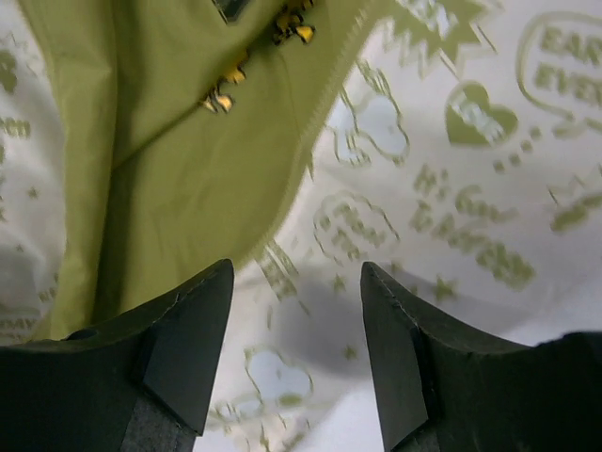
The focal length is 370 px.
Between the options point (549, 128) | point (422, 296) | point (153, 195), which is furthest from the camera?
point (153, 195)

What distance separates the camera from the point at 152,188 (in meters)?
0.25

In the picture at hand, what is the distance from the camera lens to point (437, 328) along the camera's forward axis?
0.268 feet

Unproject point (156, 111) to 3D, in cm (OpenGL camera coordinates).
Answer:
(-9.5, 7.0, -23.0)

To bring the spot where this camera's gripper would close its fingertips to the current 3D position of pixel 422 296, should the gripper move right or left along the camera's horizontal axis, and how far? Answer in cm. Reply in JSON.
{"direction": "right", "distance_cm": 6.1}

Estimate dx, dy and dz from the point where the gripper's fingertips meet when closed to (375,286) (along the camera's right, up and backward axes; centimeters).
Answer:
(2.6, -0.1, 3.4)

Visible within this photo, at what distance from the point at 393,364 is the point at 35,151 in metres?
0.25

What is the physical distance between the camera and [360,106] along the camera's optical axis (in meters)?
0.17

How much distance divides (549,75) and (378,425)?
219 millimetres

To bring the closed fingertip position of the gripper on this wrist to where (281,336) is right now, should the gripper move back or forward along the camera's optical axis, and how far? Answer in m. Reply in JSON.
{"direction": "forward", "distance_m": 0.046}

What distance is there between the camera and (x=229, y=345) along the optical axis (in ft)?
0.66

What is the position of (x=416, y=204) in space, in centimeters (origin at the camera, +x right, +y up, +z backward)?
(5.2, 0.9, -17.8)

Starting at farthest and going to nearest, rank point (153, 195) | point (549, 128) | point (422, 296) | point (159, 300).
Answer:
point (153, 195)
point (422, 296)
point (549, 128)
point (159, 300)

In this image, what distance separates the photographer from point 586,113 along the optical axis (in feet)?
0.49

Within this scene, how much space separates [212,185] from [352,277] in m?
0.11

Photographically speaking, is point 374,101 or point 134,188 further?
point 134,188

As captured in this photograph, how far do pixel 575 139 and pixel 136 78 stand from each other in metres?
0.23

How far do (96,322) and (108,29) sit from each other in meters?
0.19

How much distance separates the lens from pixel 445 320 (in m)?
0.09

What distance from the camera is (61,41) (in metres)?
0.20

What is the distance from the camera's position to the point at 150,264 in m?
0.26

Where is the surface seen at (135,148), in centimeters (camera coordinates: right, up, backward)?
(-11.2, 4.9, -23.8)

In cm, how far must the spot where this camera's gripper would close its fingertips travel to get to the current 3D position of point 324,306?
5.3

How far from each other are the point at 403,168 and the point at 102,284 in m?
0.22

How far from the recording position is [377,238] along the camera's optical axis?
0.19m

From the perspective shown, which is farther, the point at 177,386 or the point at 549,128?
the point at 549,128

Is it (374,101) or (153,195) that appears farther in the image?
(153,195)
